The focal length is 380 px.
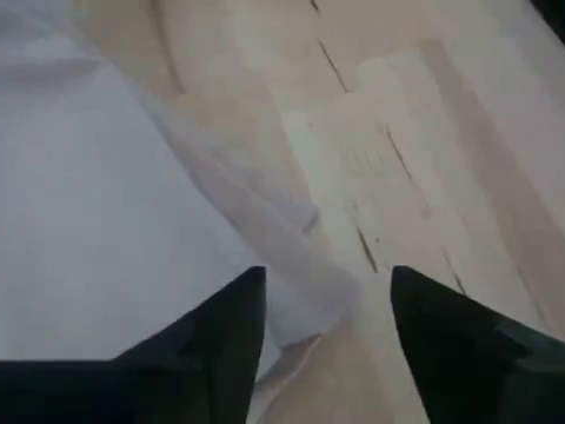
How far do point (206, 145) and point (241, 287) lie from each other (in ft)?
0.33

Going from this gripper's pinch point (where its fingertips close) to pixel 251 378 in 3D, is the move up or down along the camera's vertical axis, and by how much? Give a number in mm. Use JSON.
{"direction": "down", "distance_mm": 19}

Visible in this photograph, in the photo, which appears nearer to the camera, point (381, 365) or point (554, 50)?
point (381, 365)

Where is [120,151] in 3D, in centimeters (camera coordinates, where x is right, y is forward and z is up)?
(-7.3, 17.3, 2.7)

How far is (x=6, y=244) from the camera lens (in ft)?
0.53

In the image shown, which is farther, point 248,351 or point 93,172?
point 93,172

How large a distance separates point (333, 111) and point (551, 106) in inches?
3.83

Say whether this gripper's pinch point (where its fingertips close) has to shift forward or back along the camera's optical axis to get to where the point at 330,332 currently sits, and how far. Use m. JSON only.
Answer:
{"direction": "forward", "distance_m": 0.031}

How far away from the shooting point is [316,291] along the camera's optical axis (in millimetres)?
146

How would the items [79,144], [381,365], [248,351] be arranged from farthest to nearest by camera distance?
[79,144], [381,365], [248,351]

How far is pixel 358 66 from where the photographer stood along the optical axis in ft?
0.60

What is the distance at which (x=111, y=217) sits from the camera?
16.2 centimetres

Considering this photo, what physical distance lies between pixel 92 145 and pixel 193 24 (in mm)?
84

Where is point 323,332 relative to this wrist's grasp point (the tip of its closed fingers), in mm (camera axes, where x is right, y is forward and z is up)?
(2, 31, -25)

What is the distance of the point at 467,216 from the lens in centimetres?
15.2

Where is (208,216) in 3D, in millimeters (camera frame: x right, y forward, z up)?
(-31, 160, -2)

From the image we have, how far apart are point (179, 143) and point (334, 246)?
0.278 ft

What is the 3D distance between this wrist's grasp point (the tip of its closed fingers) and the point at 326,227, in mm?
48

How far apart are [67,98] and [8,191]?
0.05 metres

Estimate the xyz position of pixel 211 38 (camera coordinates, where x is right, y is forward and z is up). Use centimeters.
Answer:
(-3.7, 19.7, 8.9)

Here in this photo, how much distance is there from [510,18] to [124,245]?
0.21 metres

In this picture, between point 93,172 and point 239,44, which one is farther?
point 239,44

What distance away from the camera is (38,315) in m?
0.15

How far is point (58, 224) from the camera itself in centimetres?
16.2

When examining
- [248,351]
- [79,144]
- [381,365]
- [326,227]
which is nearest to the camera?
[248,351]

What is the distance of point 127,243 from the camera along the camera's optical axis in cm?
15.8

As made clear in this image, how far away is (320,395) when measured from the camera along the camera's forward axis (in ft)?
0.43
